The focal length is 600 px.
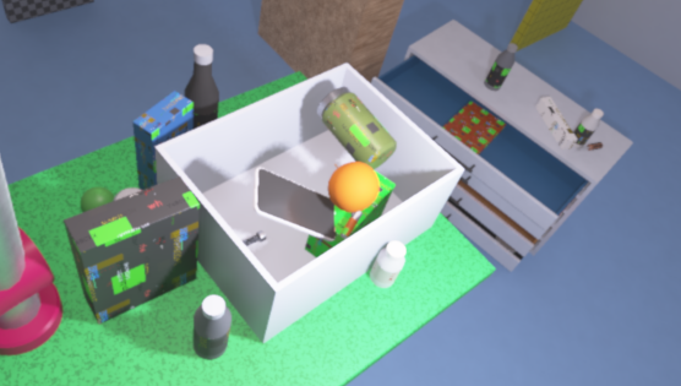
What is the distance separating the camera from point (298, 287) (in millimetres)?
843

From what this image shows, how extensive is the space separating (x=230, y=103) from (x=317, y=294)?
486mm

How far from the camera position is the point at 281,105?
104.4 cm

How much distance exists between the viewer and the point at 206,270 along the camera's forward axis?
38.31 inches

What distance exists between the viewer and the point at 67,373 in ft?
2.738

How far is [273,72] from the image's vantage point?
247.1 centimetres

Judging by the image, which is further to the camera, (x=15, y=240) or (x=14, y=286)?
(x=14, y=286)

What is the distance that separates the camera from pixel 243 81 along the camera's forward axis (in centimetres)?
240.2

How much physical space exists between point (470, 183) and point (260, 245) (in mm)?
1074

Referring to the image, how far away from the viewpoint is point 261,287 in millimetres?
825

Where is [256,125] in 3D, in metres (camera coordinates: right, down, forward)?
(-0.146, -0.117, 1.034)

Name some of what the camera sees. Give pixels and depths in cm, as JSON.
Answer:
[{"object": "box", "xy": [135, 248], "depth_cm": 79.2}, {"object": "bottle", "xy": [211, 329], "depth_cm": 81.7}, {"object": "phone", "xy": [293, 205], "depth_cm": 90.8}]

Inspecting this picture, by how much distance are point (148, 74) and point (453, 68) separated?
116.5 centimetres

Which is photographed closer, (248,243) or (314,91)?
(248,243)

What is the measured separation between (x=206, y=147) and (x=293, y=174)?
0.212 metres

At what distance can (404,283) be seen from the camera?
1.046m

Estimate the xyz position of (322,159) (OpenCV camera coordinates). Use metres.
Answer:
(-0.036, -0.065, 1.178)

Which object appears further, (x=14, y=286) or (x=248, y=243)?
(x=248, y=243)
